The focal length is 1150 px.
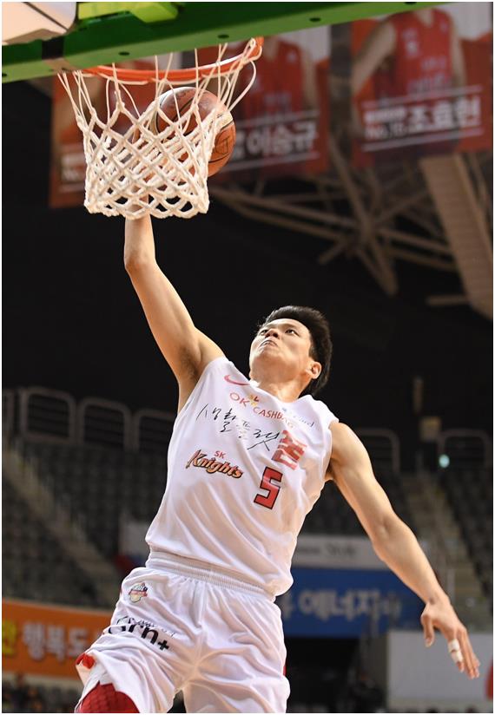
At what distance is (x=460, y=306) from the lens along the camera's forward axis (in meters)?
21.7

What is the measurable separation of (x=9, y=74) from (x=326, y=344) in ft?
5.00

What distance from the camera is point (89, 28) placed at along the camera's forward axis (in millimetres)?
3900

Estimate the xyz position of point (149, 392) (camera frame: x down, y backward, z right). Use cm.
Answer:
(59, -1928, -164)

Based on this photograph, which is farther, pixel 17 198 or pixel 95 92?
pixel 17 198

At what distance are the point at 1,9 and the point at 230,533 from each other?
190cm

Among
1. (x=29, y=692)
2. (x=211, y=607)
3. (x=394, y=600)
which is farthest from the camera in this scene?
(x=394, y=600)

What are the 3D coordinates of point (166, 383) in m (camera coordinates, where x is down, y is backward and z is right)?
(0.43, -19.39, -1.37)

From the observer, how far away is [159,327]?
12.9 feet

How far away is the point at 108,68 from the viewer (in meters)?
4.23

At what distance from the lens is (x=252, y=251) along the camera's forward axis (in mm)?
20234

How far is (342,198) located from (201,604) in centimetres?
1769

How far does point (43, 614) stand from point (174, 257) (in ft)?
23.9

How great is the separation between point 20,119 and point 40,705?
9.40 metres

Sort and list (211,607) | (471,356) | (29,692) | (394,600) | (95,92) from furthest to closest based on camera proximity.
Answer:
(471,356) > (394,600) > (29,692) > (95,92) > (211,607)

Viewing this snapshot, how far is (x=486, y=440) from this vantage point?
67.8 ft

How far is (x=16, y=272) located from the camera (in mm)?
18000

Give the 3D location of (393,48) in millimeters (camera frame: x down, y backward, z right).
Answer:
(-3589, -13305, 1697)

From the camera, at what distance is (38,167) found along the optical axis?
1805 centimetres

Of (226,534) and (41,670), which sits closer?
(226,534)

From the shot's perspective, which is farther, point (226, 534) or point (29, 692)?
point (29, 692)

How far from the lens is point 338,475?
392 centimetres

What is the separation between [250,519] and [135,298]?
15.6 m
